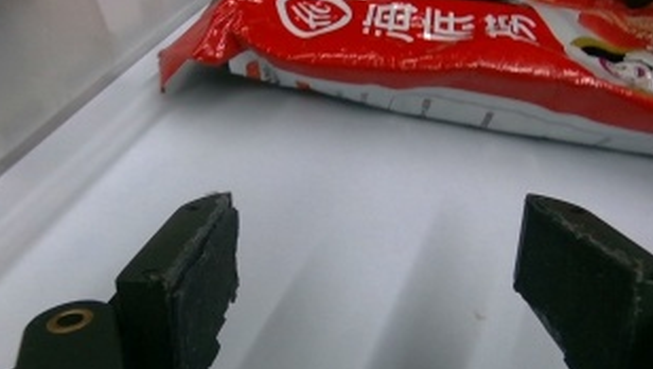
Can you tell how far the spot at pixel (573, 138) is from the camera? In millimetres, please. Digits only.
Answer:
162
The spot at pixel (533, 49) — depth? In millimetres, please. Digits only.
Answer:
150
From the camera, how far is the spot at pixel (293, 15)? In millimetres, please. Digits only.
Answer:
163
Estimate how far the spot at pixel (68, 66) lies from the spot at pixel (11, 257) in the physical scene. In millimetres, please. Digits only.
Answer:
60
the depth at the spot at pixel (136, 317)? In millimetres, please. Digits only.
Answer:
66
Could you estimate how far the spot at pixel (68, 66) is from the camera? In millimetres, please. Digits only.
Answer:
146
